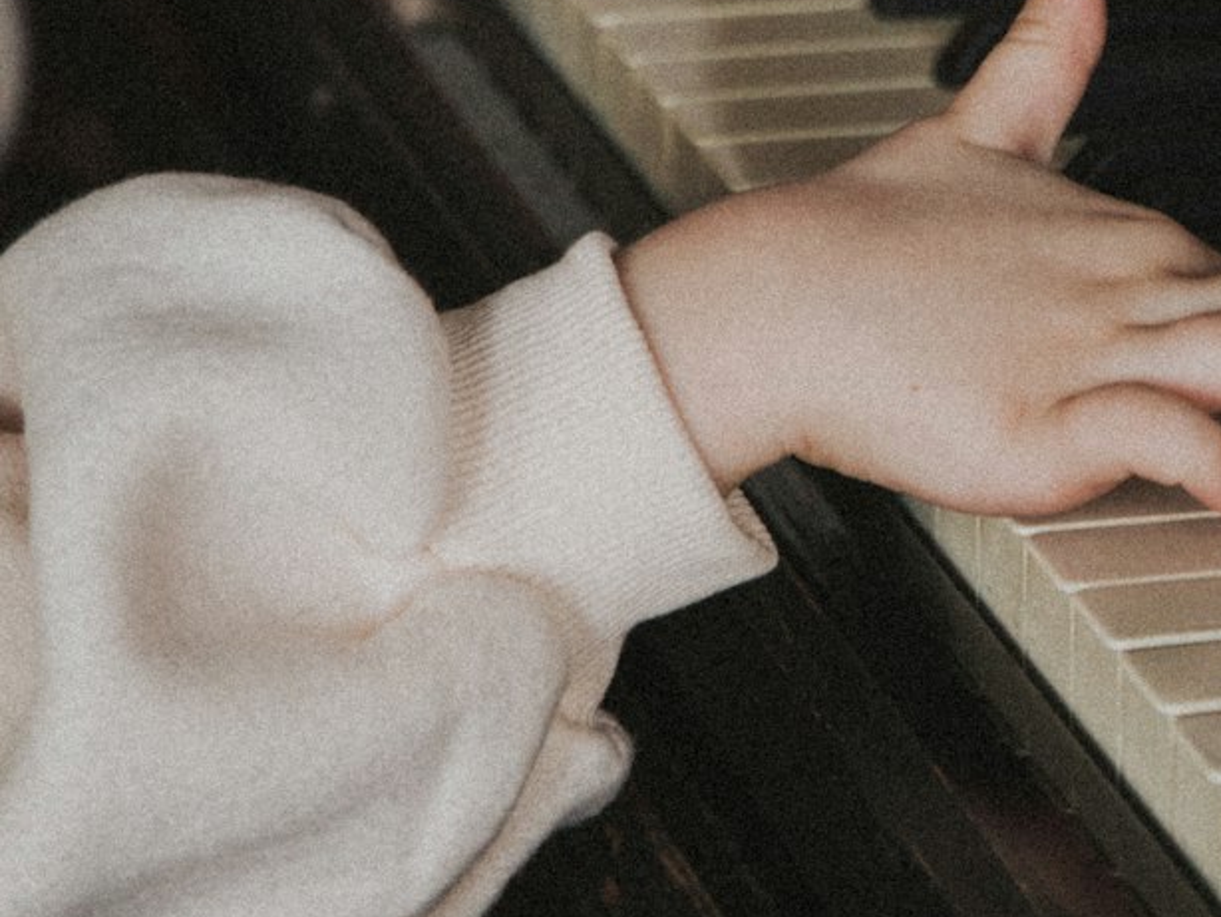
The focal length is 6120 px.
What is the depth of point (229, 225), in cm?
106.5
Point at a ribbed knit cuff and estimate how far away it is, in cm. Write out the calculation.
Position in the image: (583, 454)
Endpoints: (500, 295), (667, 611)
Size in pixels = sqrt((667 - 500)**2 + (611 - 295)**2) = 357 px
True size ~ 6.2 cm
Depth = focal length * true size / size in pixels = 6120 * 6.2 / 357 = 106.3 cm
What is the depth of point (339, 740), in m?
1.026
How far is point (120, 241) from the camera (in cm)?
107.2
